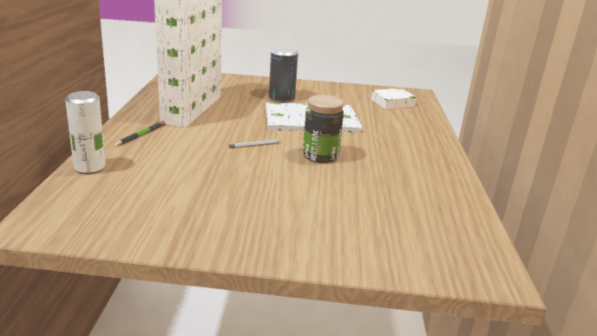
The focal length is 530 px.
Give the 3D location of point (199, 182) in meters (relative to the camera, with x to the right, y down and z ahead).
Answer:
(-0.169, 0.025, 0.899)

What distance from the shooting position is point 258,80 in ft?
4.690

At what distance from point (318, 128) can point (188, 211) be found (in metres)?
0.289

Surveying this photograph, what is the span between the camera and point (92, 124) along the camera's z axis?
86.1cm

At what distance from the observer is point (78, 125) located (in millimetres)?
852

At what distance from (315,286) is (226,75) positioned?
885 millimetres

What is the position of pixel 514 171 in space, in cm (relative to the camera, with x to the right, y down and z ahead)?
(43.1, 0.7, 109.2)

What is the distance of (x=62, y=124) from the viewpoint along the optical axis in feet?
4.172

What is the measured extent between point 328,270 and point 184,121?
20.93 inches

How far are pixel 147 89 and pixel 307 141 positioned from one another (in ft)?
1.708

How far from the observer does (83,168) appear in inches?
34.94

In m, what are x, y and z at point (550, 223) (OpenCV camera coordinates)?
(0.419, 0.092, 0.913)

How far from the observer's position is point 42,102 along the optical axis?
1.171 m

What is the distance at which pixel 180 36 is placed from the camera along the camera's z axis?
102.2cm

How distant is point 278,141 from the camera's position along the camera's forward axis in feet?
3.487

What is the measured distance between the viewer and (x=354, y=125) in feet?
3.771

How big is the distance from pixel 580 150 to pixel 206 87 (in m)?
0.743

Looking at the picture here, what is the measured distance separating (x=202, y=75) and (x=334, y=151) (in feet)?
1.182
